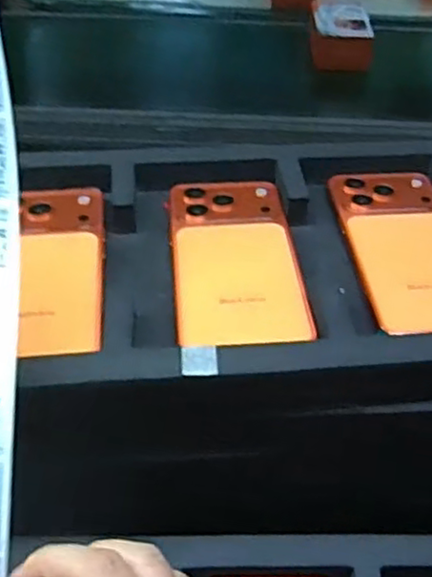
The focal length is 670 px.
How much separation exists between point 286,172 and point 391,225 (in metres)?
0.082

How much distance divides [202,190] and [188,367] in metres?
0.178

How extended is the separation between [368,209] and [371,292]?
86 mm

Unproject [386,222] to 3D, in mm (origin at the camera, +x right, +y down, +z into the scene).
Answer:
(115, -44, 442)

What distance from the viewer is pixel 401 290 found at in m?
0.387

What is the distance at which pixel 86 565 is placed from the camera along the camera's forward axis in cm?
25.1

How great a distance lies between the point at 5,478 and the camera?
0.901 feet

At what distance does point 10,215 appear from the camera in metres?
0.302

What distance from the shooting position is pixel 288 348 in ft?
1.107

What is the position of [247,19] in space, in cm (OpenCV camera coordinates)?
(6.4, -52.3, 133.0)

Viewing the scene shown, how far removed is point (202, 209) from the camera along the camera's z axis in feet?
1.486

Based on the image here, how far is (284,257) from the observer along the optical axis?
0.413 metres

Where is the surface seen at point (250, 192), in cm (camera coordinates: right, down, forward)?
(2.5, -6.5, 46.3)

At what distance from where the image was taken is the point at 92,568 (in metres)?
0.250

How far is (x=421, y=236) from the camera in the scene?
16.89 inches

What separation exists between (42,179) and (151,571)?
0.954 ft
